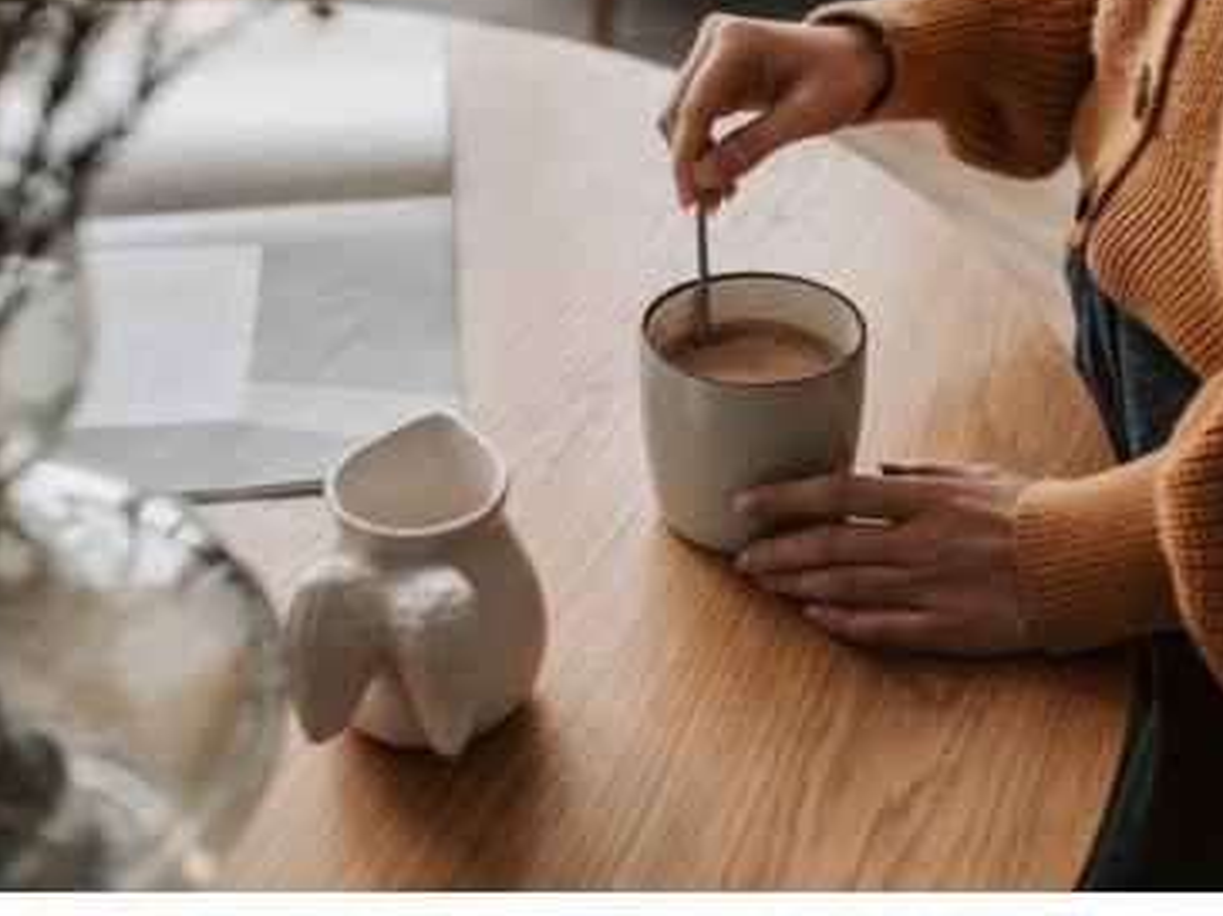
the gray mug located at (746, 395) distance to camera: 1.1 meters.
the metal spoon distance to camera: 1.1 meters.
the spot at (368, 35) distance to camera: 1.5 meters.
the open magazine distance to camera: 1.3 meters.
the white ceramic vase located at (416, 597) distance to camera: 1.0 meters.
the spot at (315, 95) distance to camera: 1.5 meters.
